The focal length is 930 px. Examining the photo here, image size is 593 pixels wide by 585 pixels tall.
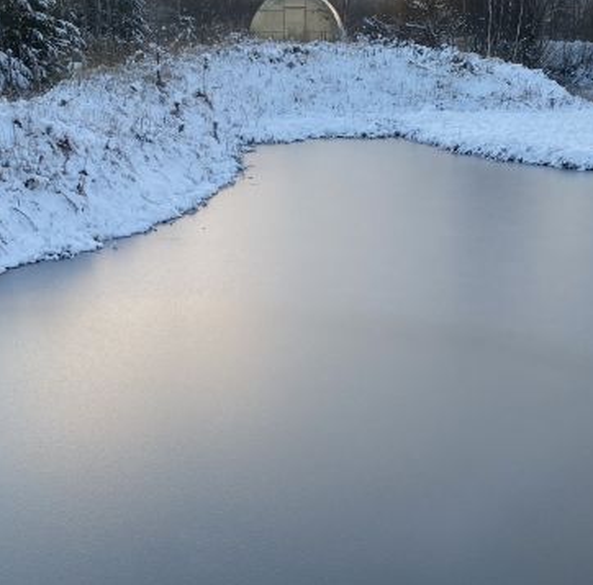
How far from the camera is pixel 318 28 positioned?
33.0 metres

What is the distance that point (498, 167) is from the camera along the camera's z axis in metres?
17.0

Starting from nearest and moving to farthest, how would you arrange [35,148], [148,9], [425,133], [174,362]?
1. [174,362]
2. [35,148]
3. [425,133]
4. [148,9]

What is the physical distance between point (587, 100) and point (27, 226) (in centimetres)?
1978

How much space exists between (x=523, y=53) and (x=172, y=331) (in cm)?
2718

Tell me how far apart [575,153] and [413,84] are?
934 cm

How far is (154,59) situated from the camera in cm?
2160

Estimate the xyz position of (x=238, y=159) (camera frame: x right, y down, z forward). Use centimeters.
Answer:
(-111, -250, 1774)

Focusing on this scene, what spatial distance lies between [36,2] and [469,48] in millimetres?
15485

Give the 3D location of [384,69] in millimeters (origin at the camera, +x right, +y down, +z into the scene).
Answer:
(2407, -6146, 26211)

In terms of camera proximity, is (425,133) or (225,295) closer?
(225,295)

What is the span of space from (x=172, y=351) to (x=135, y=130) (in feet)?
28.0

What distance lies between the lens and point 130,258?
10542 millimetres

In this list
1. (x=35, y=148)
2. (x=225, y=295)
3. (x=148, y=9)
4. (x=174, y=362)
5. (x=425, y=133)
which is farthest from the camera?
(x=148, y=9)

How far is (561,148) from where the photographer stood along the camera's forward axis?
57.8ft

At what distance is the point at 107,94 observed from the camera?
53.5ft

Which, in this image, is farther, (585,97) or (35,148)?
(585,97)

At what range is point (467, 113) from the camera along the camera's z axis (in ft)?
76.0

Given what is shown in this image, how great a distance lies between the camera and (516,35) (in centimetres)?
3176

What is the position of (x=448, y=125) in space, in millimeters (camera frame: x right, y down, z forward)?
(3391, -3741, 21292)

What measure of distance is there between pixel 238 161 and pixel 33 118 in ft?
18.2

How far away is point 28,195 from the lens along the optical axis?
11.4m

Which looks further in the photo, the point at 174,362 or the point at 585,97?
the point at 585,97
